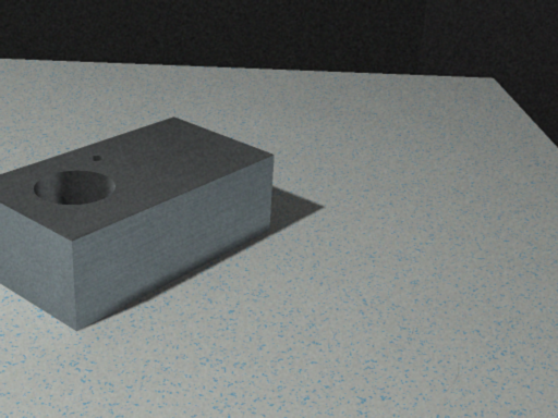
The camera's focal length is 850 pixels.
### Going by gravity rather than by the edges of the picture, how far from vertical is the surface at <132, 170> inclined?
90°

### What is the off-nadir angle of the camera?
63°

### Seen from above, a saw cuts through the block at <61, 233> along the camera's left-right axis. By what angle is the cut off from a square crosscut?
37°

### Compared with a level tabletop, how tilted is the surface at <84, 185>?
90°

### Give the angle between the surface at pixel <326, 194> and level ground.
0°

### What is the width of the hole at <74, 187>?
3 centimeters

